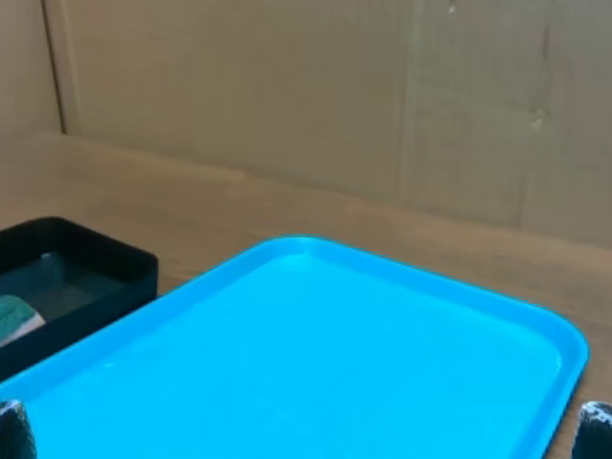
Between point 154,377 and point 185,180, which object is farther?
point 185,180

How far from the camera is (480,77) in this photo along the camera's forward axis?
58.7cm

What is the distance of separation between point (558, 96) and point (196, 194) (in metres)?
0.435

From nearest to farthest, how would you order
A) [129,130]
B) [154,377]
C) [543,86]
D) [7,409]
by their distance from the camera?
[7,409]
[154,377]
[543,86]
[129,130]

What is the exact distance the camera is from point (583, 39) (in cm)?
52.2

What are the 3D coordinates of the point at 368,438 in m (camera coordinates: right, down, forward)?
(0.038, 0.125, 0.339)

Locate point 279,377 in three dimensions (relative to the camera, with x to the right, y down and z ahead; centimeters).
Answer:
(-1.8, 10.2, 39.0)

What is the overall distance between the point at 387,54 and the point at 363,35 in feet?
0.122

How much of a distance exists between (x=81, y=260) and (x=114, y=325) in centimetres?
14.5

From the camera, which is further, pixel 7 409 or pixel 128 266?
pixel 128 266

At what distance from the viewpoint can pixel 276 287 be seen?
502mm

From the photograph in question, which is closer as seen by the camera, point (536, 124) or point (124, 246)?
point (124, 246)

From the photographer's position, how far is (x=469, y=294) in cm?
46.4

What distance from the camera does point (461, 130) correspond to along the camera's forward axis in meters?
0.619

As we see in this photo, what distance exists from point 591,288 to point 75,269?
0.472 metres

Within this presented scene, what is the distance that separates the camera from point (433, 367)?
1.303ft

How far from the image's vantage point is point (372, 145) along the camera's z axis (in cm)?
68.8

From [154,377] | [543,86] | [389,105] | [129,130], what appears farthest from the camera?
[129,130]

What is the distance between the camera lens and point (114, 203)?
2.320 ft

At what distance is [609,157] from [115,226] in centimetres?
52.2

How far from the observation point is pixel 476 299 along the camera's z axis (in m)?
0.460

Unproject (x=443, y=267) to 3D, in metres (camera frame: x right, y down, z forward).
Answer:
(0.130, 0.036, 0.536)

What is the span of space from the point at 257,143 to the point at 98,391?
478mm
